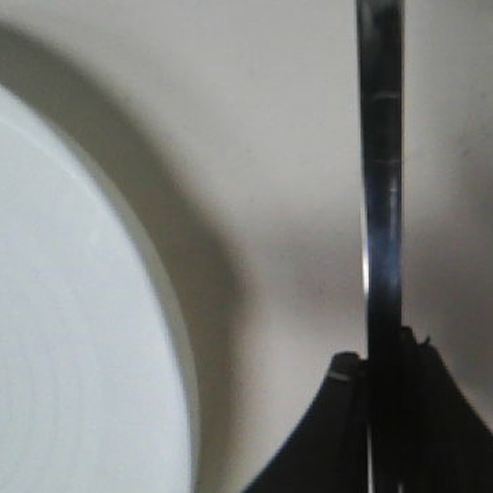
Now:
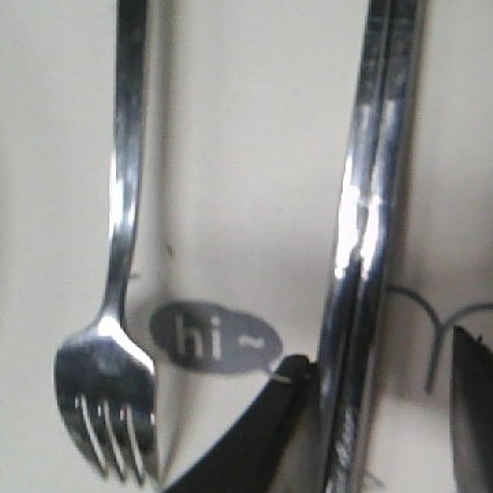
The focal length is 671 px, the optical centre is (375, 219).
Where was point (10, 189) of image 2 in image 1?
[273, 350]
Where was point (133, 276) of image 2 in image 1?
hidden
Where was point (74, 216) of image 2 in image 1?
hidden
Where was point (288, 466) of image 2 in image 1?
on the gripper
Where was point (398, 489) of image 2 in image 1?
out of view
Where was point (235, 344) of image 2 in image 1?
out of view
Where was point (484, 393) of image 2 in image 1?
on the gripper
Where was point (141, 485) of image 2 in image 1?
out of view
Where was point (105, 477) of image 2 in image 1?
out of view
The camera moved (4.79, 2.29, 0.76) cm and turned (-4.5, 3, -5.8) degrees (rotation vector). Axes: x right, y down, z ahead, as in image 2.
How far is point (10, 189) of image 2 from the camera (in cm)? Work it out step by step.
Match in image 1: (273, 350)
Lens distortion: small
Corrected for the turn = (273, 350) rotated by (4.5, -3, 5.8) degrees = (228, 284)
Disparity in x = 228 - 10 = 218 px
Pixels from centre = 228 - 375 = -147 px
Depth = (focal length × move right - pixels from centre × move ahead) / disparity = (671 × 4.79 - (-147) × 0.76) / 218 = (3214.09 - (-111.72)) / 218 = 3325.81 / 218 = 15.3 cm
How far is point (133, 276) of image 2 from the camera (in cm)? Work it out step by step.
Match in image 1: hidden, so can't triangulate
Estimated depth ≈ 15.5 cm
